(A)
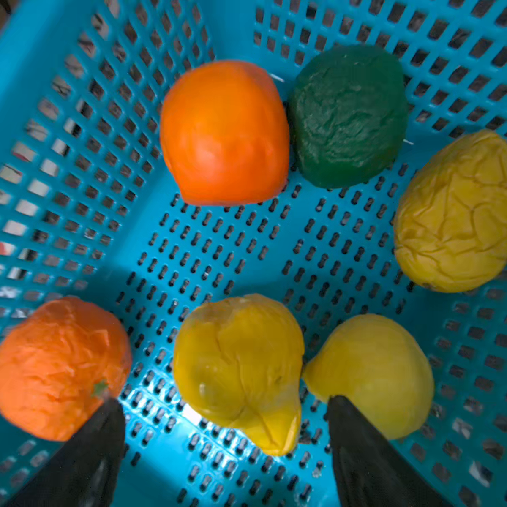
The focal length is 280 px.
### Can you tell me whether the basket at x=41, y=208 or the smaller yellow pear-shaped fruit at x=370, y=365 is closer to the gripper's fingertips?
the smaller yellow pear-shaped fruit

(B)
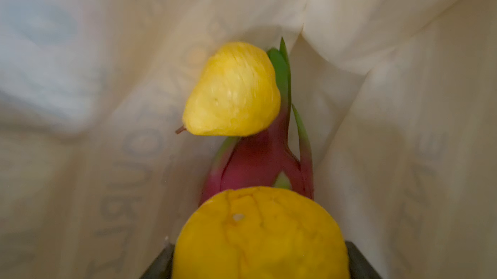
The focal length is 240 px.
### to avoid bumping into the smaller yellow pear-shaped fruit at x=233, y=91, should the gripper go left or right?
right

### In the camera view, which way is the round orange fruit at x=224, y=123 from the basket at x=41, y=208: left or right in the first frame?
right

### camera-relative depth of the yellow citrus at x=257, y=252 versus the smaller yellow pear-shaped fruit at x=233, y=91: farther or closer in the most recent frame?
closer

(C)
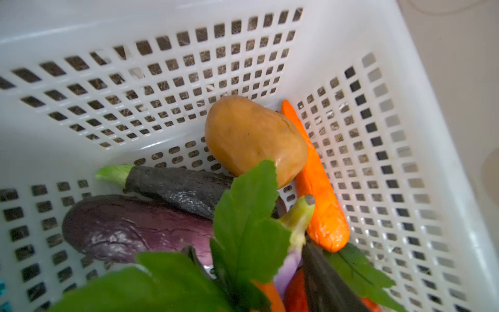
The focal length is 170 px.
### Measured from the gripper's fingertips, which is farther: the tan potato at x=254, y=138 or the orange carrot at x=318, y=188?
the orange carrot

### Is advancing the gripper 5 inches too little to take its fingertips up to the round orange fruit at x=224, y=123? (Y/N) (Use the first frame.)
N

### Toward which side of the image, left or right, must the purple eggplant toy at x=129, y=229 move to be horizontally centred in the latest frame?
right

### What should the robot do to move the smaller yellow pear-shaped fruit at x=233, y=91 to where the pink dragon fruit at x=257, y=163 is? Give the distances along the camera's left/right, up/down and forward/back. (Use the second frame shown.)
right by 0.5 inches, down by 1.6 inches, forward by 1.2 inches

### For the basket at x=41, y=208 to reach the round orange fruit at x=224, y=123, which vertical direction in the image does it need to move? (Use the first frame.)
up

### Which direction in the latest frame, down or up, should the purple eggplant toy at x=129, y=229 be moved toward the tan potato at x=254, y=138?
up

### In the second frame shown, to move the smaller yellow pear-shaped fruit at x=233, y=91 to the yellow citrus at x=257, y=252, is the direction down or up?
down

